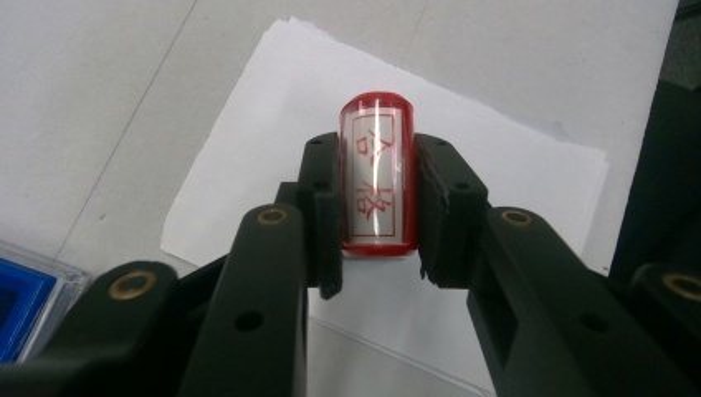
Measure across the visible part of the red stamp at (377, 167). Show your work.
Physical span ≈ 4.7 cm
Edge pixels: (377, 91), (377, 255)
Apparent span = 255 − 91 = 164 px
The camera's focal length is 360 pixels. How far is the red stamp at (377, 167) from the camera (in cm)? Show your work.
Distance = focal length × physical span / apparent span = 360 × 4.7 / 164 = 10.3 cm
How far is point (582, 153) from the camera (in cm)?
15.1
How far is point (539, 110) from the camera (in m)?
0.15
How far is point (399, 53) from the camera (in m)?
0.15
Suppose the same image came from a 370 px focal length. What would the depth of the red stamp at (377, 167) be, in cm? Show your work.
Distance = focal length × physical span / apparent span = 370 × 4.7 / 164 = 10.6 cm
